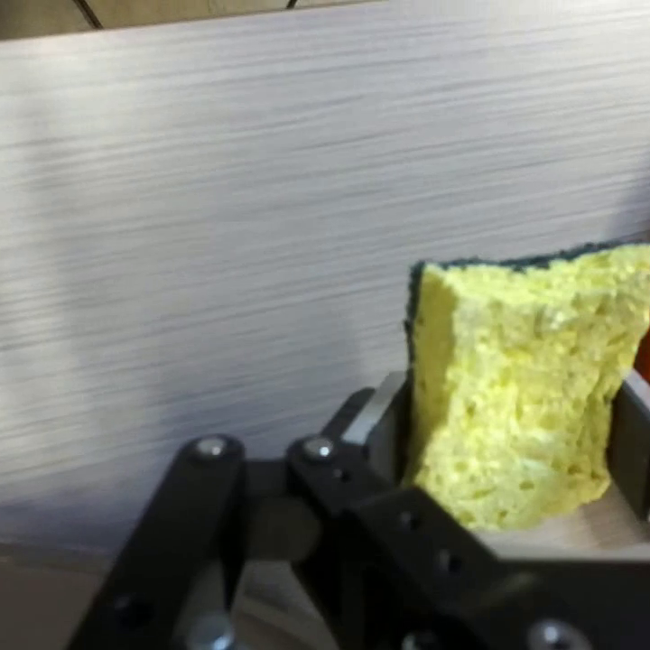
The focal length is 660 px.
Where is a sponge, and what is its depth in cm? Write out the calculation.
Pixel: (533, 389)
Edges: (529, 527), (534, 263)
Size in the image = sqrt((534 - 529)**2 + (527 - 263)**2) = 264 px
Actual size ~ 6.0 cm
Depth = focal length * actual size / size in the image = 660 * 6.0 / 264 = 15.0 cm
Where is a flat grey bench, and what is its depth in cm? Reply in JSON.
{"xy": [157, 226], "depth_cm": 18.0}
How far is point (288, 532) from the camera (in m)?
0.116
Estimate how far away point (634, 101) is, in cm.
20.6
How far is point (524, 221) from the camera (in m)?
0.208
